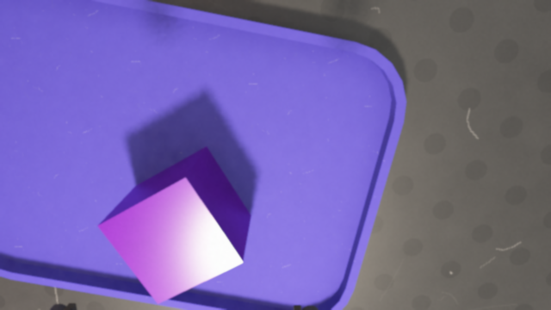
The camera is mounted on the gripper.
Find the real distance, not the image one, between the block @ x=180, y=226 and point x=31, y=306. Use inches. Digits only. 6.5
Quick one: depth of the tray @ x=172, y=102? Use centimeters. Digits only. 22.3
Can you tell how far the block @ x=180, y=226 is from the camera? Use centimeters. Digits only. 19.0
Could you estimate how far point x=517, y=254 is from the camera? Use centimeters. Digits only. 25.1
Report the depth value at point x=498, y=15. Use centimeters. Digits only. 20.8
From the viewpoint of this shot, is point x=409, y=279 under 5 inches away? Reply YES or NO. NO
